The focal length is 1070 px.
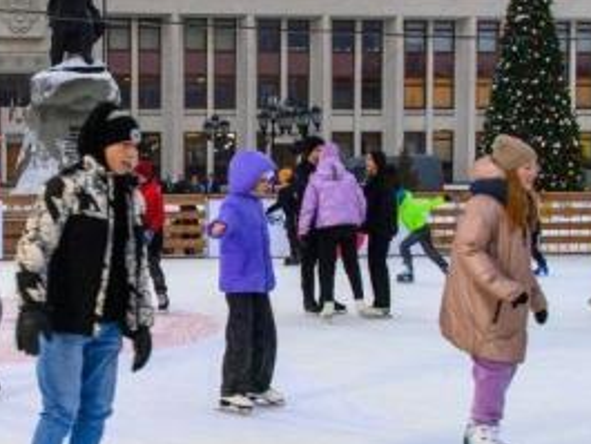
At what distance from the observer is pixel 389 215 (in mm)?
11049

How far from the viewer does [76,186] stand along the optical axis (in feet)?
12.8

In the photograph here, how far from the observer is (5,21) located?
160 ft

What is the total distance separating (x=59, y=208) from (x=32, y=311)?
390 mm

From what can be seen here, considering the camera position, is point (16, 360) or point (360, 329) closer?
point (16, 360)

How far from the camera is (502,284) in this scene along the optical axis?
4.87 meters

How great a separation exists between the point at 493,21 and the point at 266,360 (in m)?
51.6

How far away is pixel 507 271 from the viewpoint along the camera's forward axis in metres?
5.10

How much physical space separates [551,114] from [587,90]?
32631mm

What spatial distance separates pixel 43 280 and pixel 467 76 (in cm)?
5355

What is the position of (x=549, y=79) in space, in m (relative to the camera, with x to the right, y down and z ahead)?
(5.96, -3.43, 26.80)

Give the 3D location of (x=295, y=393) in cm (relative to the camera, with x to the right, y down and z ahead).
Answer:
(-1, 110, 701)

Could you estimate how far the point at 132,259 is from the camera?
13.6ft

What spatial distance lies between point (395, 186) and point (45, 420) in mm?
7786

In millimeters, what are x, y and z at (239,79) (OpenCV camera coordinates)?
(-2813, -7136, 53657)

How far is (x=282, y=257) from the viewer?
18087 millimetres

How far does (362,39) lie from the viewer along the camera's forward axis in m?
55.2

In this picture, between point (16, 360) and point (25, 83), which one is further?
point (25, 83)

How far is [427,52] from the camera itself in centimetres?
5576

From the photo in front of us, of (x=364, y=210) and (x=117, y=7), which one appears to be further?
(x=117, y=7)

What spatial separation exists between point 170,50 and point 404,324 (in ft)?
143

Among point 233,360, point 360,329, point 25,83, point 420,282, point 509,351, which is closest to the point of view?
point 509,351

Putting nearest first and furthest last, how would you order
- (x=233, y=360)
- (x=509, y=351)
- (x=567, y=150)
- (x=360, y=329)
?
1. (x=509, y=351)
2. (x=233, y=360)
3. (x=360, y=329)
4. (x=567, y=150)
